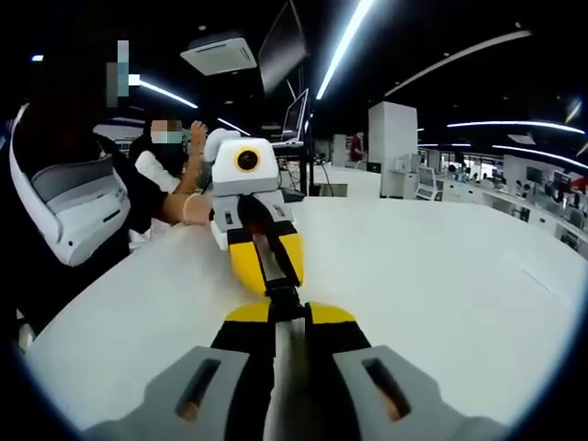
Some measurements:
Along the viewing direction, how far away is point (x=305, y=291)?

Point (x=305, y=291) sits about 16.5 centimeters away.

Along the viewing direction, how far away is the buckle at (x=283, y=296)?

The buckle at (x=283, y=296) sits about 13.2 centimeters away.

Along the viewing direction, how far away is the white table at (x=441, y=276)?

The white table at (x=441, y=276) sits about 16.4 centimeters away.

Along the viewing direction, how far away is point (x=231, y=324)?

Point (x=231, y=324) sits about 7.9 centimeters away.

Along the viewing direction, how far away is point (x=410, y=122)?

Point (x=410, y=122) sits about 404.6 centimeters away.

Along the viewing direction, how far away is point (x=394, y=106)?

Point (x=394, y=106) sits about 395.9 centimeters away.

